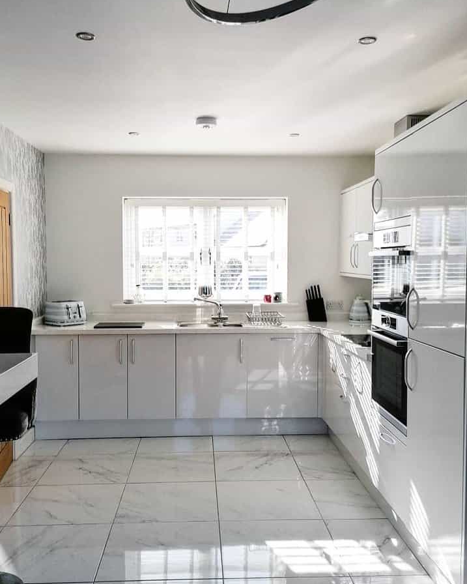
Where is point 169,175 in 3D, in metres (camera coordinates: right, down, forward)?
(-0.60, -1.09, 4.93)

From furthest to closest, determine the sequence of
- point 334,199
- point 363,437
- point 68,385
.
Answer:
point 334,199, point 68,385, point 363,437

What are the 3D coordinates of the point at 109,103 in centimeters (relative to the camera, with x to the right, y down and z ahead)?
(-76, -115, 323)

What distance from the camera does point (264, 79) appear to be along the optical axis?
9.33ft

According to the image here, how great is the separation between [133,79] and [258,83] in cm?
68

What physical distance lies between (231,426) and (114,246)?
1.96 metres

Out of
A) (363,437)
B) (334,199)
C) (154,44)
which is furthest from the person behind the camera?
(334,199)

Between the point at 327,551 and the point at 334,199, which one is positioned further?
the point at 334,199

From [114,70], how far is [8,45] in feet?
1.72

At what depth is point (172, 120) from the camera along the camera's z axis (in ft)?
12.0

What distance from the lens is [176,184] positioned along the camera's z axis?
4.94 metres

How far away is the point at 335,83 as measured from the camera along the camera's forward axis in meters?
2.92

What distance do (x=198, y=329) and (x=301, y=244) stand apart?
1396 mm

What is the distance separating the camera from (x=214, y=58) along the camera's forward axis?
2.55 metres

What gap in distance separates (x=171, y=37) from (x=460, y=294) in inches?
63.6

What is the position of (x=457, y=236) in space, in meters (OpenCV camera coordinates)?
(0.86, -0.21, 2.05)

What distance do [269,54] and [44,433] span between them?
3.43 meters

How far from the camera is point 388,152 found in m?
2.83

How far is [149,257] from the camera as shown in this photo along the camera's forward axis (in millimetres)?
5011

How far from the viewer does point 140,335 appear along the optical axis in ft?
14.1

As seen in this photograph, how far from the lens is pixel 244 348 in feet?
14.3

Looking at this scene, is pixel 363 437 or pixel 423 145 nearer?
pixel 423 145

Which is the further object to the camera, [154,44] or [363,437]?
[363,437]
